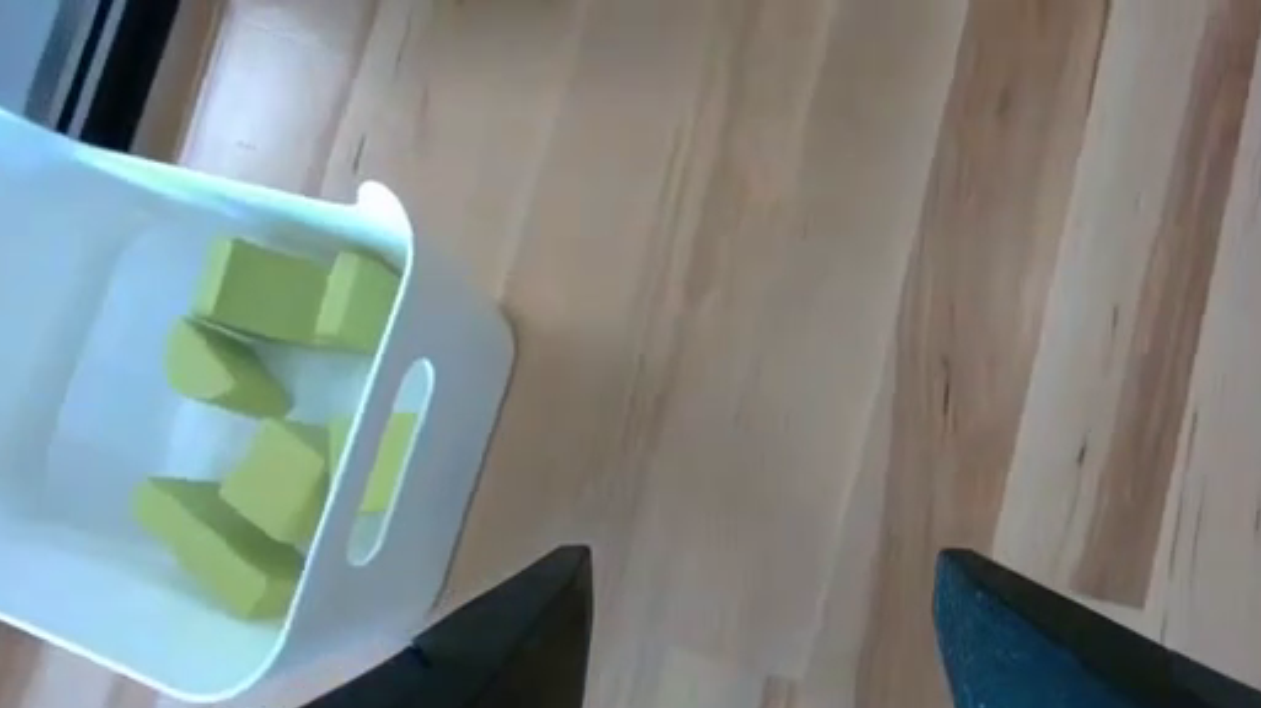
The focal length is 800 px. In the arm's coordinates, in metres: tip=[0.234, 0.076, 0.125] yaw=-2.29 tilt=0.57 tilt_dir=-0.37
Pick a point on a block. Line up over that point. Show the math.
Block: at (242, 566)
Going straight down, the gripper lands at: (837, 590)
Error right in the picture ≈ -0.182 m
Error up in the picture ≈ 0.007 m
Picture right, in the arm's axes = (cos(yaw), sin(yaw)) = (cos(-2.29), sin(-2.29)) = (-0.659, -0.752)
Picture up, in the arm's axes = (-sin(yaw), cos(yaw)) = (0.752, -0.659)
Move = error right × picture right + error up × picture up = -0.182 × (-0.659, -0.752) + 0.007 × (0.752, -0.659) = (0.125, 0.132) m
Goal = tip + move = (0.234, 0.076) + (0.125, 0.132) = (0.359, 0.208) m
Length of the move = √(0.125² + 0.132²) = 0.182 m
Already lined up (within 0.02 m)? 0.182 ≥ 0.02, so no
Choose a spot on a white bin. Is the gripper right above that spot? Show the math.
White bin: at (50, 419)
Going straight down, the gripper lands at: (837, 590)
Error right in the picture ≈ -0.301 m
Error up in the picture ≈ 0.066 m
Picture right, in the arm's axes = (cos(yaw), sin(yaw)) = (cos(-2.29), sin(-2.29)) = (-0.659, -0.752)
Picture up, in the arm's axes = (-sin(yaw), cos(yaw)) = (0.752, -0.659)
Move = error right × picture right + error up × picture up = -0.301 × (-0.659, -0.752) + 0.066 × (0.752, -0.659) = (0.248, 0.183) m
Goal = tip + move = (0.234, 0.076) + (0.248, 0.183) = (0.482, 0.259) m
Length of the move = √(0.248² + 0.183²) = 0.308 m
Lined up (within 0.02 m)? 0.308 ≥ 0.02, so no
